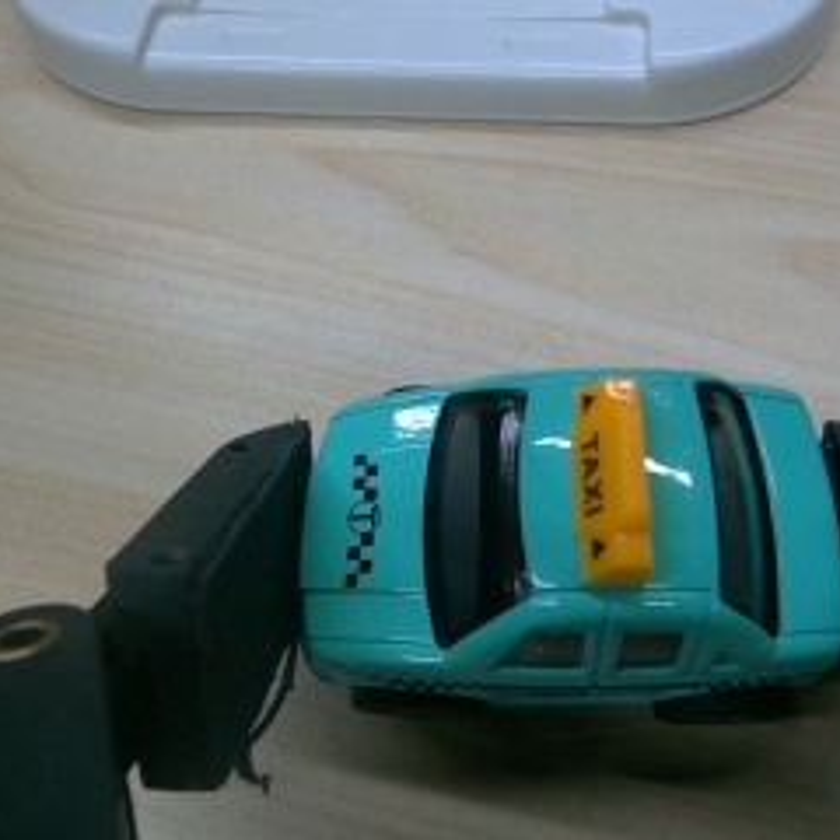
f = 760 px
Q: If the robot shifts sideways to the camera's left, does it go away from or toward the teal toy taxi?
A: Away from.
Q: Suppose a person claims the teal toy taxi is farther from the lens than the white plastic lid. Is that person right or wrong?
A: Wrong.
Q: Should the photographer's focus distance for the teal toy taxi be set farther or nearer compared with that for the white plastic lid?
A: Nearer.
